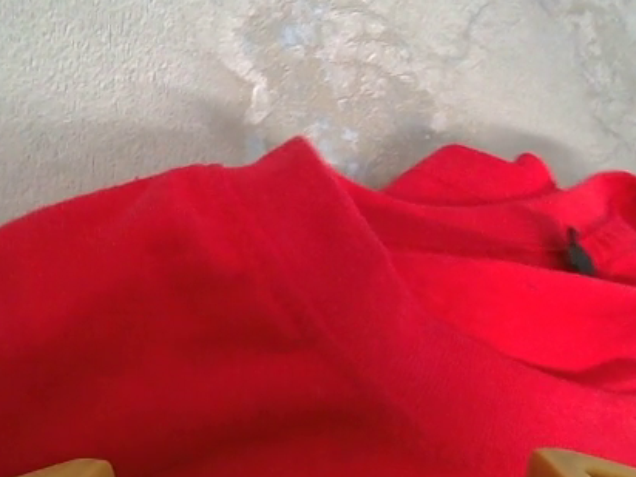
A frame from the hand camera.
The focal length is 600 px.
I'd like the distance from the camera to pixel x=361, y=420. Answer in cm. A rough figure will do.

About 12 cm.

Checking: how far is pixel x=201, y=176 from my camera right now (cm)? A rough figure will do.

About 11 cm.

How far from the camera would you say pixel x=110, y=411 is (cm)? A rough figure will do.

About 10 cm.

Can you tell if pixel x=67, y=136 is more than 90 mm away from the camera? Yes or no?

Yes.

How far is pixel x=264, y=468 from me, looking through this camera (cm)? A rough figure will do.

About 11 cm.

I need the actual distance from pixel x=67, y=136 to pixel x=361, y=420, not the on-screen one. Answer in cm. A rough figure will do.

About 8 cm.

